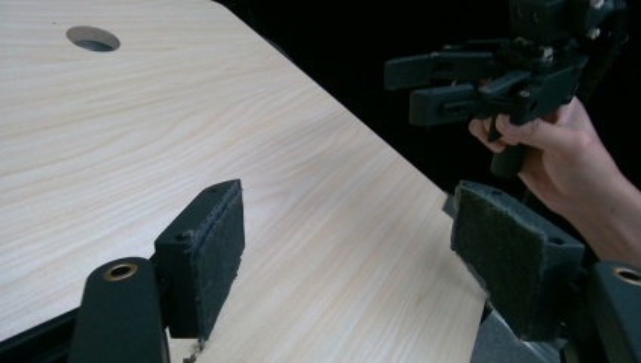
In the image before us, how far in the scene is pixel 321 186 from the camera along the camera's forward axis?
1.216 feet

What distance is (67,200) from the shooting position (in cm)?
23.9

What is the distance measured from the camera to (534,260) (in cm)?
7.0

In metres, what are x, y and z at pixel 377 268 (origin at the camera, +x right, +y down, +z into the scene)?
(0.059, 0.088, 0.329)

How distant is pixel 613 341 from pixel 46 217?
0.294 metres

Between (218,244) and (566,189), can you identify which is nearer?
(218,244)

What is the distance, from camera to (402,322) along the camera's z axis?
0.981 ft

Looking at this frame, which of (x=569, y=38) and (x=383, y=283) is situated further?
(x=383, y=283)

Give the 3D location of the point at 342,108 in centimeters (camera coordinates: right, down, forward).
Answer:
(3.6, -11.3, 50.8)

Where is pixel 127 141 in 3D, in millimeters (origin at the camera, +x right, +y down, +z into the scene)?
(-174, -36, 296)

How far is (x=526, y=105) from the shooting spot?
199 mm

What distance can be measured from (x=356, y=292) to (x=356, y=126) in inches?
10.57

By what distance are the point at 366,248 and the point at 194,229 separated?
28.7cm

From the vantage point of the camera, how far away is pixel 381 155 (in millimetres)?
472

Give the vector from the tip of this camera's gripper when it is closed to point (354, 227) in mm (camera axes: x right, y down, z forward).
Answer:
(27, 44, 240)

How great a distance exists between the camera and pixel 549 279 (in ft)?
0.225

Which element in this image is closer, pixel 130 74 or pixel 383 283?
pixel 383 283

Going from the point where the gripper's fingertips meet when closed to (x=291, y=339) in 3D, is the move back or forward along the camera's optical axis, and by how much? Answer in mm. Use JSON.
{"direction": "forward", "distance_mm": 133}

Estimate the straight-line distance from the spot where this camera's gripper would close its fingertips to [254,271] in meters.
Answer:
0.182

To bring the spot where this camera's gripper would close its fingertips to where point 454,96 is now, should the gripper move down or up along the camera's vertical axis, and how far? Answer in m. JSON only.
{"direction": "up", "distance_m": 0.062}

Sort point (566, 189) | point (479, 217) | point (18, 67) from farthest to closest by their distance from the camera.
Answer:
1. point (18, 67)
2. point (566, 189)
3. point (479, 217)

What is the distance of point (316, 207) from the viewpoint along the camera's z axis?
34.7cm

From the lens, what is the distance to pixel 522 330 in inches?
2.86

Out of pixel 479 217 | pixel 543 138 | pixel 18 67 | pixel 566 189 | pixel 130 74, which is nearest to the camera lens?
pixel 479 217

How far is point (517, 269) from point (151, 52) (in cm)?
44.3

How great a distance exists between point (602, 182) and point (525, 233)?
0.252 m

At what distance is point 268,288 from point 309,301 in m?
0.037
